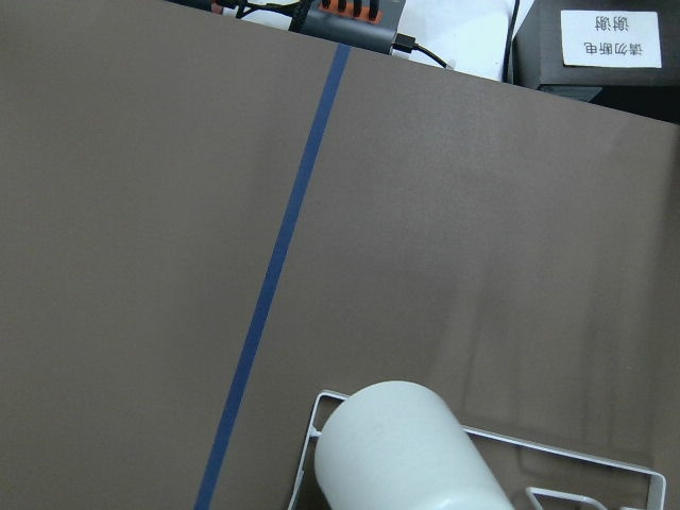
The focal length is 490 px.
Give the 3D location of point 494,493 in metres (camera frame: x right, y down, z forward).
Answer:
(0.057, 0.090, 0.183)

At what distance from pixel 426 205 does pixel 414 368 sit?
11.4cm

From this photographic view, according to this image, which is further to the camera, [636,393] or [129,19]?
[129,19]

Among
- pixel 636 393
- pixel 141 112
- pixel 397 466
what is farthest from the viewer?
pixel 141 112

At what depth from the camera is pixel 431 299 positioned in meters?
0.34

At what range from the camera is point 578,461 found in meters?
0.32

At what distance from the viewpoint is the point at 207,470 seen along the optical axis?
0.33 m

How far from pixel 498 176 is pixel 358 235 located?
0.11 metres

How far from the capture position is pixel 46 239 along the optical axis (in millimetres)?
357

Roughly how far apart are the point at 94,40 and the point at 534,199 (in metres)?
0.35

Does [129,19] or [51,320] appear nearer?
[51,320]

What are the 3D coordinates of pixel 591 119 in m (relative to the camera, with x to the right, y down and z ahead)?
(0.181, -0.097, 0.355)

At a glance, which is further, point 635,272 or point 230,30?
point 230,30

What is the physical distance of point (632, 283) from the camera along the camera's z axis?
1.115 ft

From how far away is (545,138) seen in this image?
0.35 m

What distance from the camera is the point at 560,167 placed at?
0.35 metres

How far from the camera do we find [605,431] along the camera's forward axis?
0.33m

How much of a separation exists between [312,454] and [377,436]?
13.1cm

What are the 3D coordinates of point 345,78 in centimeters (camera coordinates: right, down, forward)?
(0.3, -13.1, 36.6)

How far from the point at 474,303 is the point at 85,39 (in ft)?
1.16

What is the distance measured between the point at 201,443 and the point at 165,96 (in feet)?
0.83

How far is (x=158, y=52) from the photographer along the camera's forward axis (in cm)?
37.4

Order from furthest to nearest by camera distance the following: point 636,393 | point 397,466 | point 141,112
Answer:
1. point 141,112
2. point 636,393
3. point 397,466
